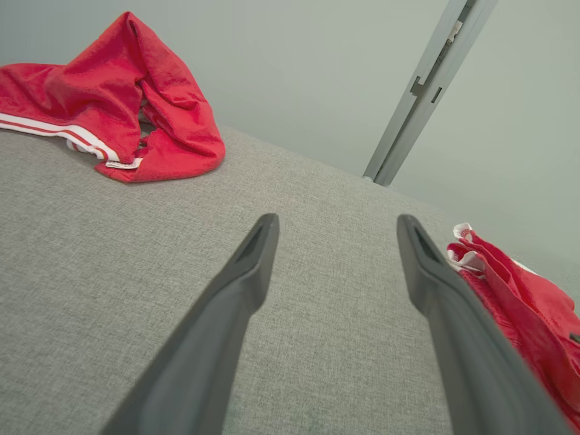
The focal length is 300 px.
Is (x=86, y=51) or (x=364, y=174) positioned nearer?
(x=86, y=51)

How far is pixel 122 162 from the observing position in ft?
0.905

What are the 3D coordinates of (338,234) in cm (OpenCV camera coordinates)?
(4.9, 1.7, 29.1)

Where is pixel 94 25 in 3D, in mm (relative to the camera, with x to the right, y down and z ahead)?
(-407, -402, 633)

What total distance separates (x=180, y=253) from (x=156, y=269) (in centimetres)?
2.0

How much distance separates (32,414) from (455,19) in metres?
0.746

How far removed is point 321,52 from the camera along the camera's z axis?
58.8 cm

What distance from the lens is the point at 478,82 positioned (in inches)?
22.18

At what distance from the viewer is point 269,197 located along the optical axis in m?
0.308

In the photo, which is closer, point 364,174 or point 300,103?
point 300,103

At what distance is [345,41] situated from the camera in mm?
569

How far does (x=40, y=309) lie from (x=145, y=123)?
22.5 centimetres

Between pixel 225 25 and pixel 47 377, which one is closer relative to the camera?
pixel 47 377

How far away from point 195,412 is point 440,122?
0.717 m

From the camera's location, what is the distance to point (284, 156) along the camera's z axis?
0.410 metres

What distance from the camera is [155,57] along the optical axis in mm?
313

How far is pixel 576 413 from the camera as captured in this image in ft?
0.541

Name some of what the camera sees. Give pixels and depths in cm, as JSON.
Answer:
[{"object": "garment", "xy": [522, 308], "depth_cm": 19.7}]
